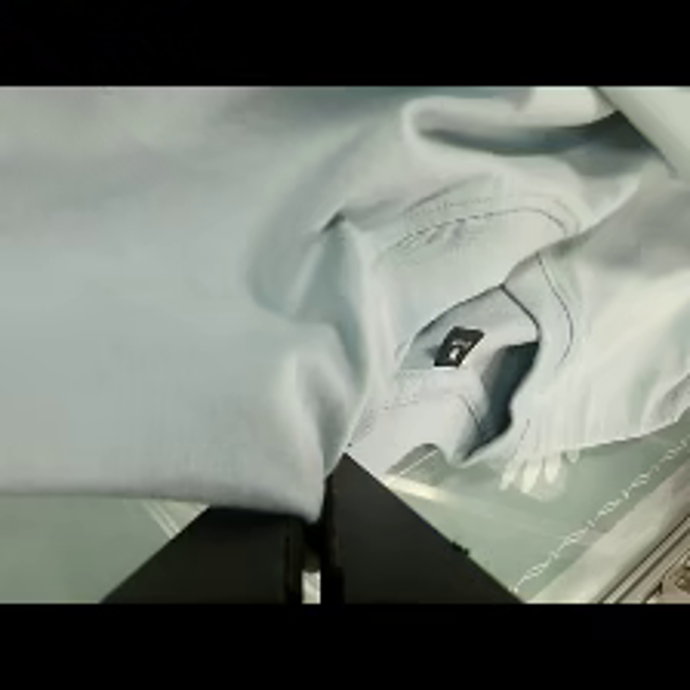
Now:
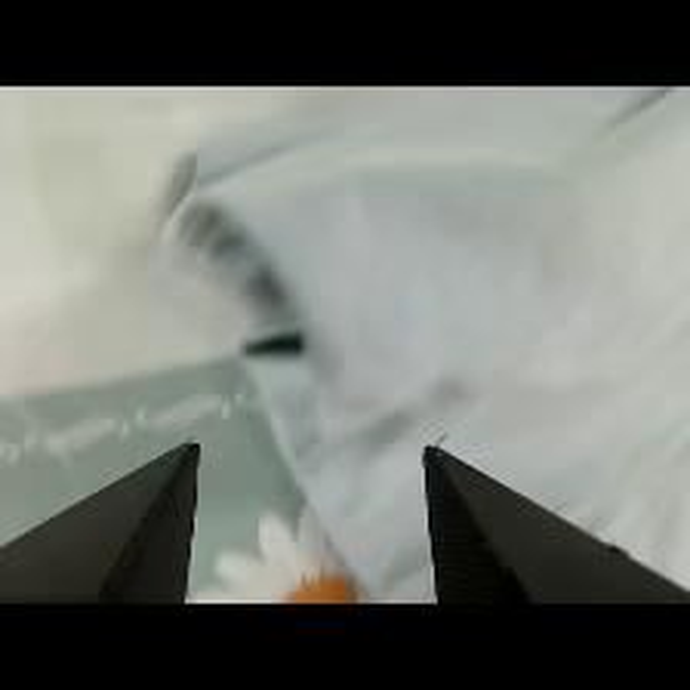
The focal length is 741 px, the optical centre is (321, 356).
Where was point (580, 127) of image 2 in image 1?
out of view
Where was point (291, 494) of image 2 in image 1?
out of view
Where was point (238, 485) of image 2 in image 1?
out of view
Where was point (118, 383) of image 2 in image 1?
out of view
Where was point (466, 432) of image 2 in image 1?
out of view
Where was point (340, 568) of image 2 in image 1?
out of view
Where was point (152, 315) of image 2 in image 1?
out of view
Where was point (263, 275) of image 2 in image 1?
out of view
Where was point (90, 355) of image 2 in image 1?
out of view
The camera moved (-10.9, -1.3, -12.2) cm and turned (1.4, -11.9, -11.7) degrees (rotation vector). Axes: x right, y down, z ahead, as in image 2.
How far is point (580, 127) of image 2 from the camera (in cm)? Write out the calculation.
In image 1: out of view, so can't triangulate
Depth by eye ≈ 26.9 cm
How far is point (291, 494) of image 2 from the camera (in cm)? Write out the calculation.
In image 1: out of view, so can't triangulate
Depth by eye ≈ 28.5 cm
